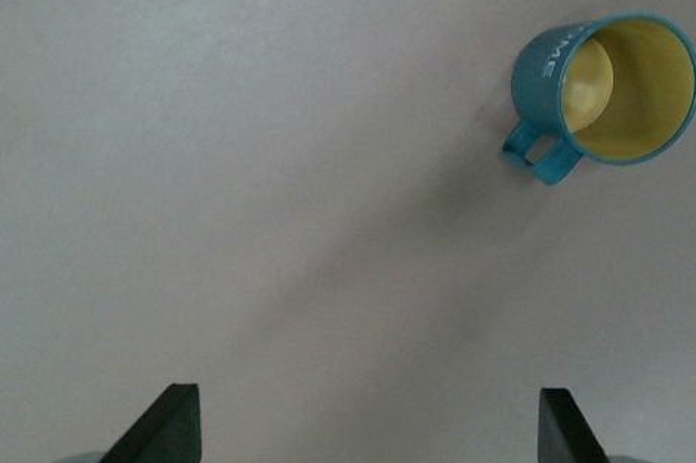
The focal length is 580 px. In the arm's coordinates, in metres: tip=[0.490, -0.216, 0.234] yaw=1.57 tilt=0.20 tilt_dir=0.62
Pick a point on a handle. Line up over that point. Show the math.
Handle: at (553, 167)
Going straight down, the gripper lands at: (351, 186)
Gap right in the image ≈ 0.116 m
Gap up in the image ≈ 0.025 m
Image right, in the arm's axes = (cos(yaw), sin(yaw)) = (cos(1.57), sin(1.57)) = (0.001, 1.000)
Image up, in the arm's axes = (-sin(yaw), cos(yaw)) = (-1.000, 0.001)
Move = gap right * image right + gap up * image up = 0.116 * (0.001, 1.000) + 0.025 * (-1.000, 0.001) = (-0.025, 0.116) m
New position = tip + move = (0.490, -0.216) + (-0.025, 0.116) = (0.465, -0.100) m
Length of the move = sqrt((-0.025)^2 + 0.116^2) = 0.119 m
Already lined up (within 0.02 m)? 0.119 >= 0.02, so no
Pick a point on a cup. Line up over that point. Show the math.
Cup: at (607, 86)
Going straight down, the gripper lands at: (351, 186)
Gap right in the image ≈ 0.184 m
Gap up in the image ≈ 0.063 m
Image right, in the arm's axes = (cos(yaw), sin(yaw)) = (cos(1.57), sin(1.57)) = (0.001, 1.000)
Image up, in the arm's axes = (-sin(yaw), cos(yaw)) = (-1.000, 0.001)
Move = gap right * image right + gap up * image up = 0.184 * (0.001, 1.000) + 0.063 * (-1.000, 0.001) = (-0.063, 0.184) m
New position = tip + move = (0.490, -0.216) + (-0.063, 0.184) = (0.427, -0.032) m
Length of the move = sqrt((-0.063)^2 + 0.184^2) = 0.194 m
Already lined up (within 0.02 m)? 0.194 >= 0.02, so no
